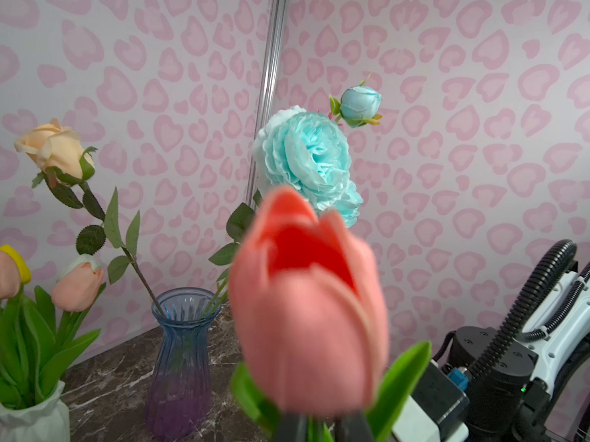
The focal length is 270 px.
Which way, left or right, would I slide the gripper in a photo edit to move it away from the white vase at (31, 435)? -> right
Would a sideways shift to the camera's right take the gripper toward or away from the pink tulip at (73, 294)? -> away from
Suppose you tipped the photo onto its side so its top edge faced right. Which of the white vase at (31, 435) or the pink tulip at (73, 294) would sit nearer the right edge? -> the pink tulip
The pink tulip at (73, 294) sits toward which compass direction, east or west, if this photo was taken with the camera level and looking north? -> west
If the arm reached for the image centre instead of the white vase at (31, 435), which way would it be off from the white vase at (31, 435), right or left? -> right
